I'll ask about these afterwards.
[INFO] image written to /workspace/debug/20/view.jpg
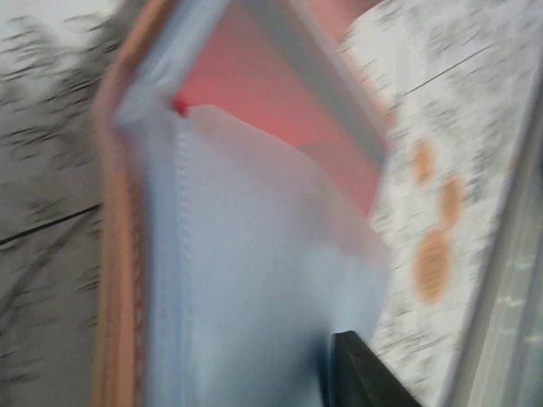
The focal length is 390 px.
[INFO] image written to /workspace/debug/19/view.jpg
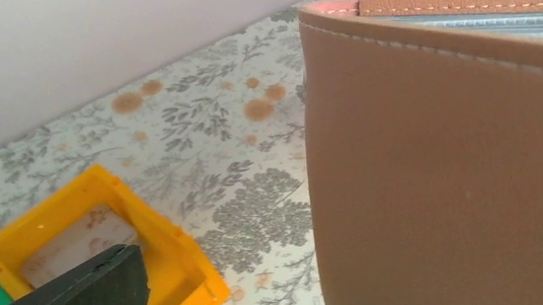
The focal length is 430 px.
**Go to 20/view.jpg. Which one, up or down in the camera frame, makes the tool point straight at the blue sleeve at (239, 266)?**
Looks like up.

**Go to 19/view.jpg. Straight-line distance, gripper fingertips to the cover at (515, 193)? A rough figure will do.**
About 2 inches from the cover at (515, 193).

